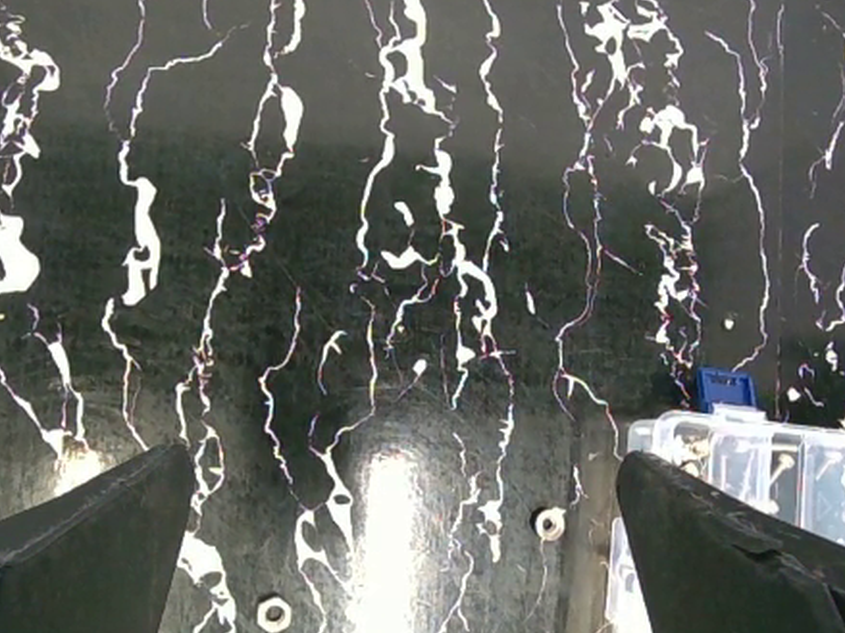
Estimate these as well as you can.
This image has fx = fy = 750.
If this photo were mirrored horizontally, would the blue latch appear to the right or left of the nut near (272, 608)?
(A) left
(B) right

(A)

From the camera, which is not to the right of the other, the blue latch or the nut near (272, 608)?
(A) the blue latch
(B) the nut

(B)

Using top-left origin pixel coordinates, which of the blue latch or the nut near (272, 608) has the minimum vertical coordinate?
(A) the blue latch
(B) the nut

(A)

